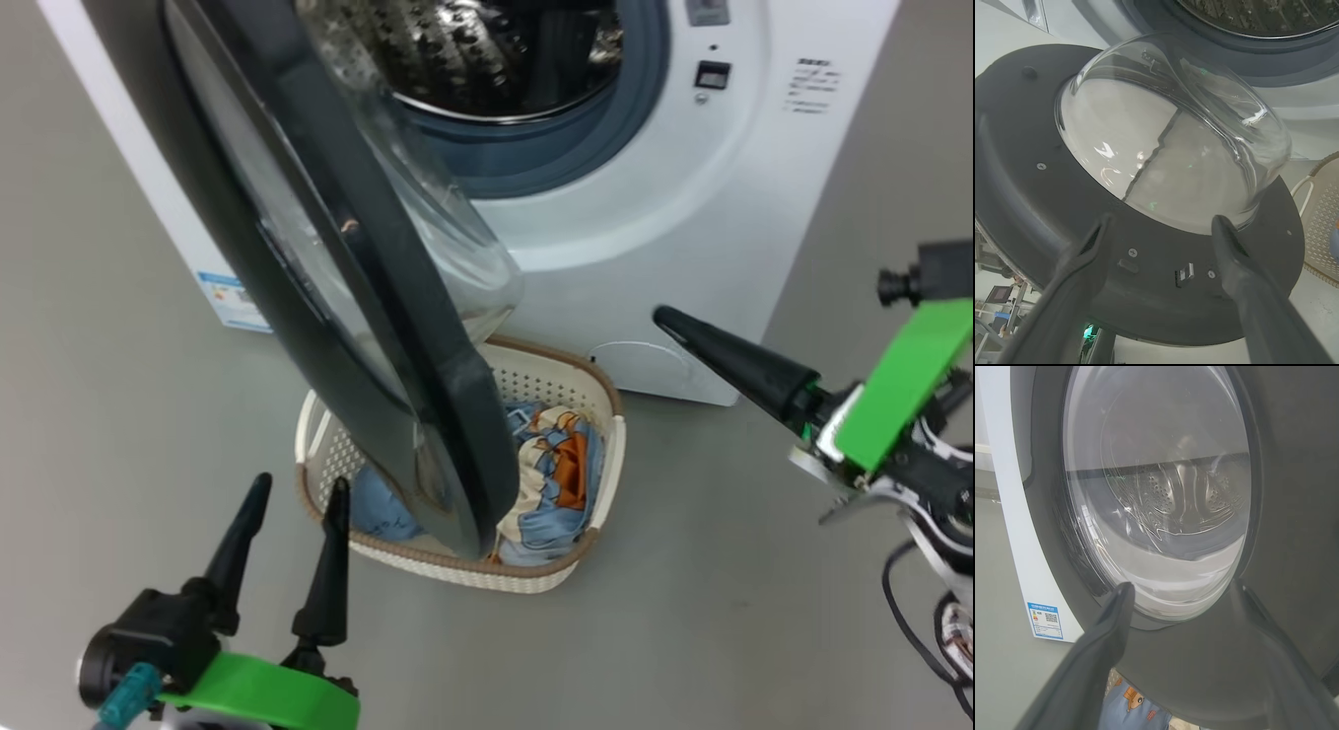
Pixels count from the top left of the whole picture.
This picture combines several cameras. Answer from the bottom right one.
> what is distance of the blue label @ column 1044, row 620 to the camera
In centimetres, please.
59.8 centimetres
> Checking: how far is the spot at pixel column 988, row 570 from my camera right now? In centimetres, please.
88.5 centimetres
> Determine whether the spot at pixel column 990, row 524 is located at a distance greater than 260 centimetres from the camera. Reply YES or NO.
NO
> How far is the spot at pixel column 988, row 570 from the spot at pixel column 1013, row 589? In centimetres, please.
15.0 centimetres
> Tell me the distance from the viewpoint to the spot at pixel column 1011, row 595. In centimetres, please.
78.8 centimetres
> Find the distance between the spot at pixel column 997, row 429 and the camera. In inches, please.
16.0 inches
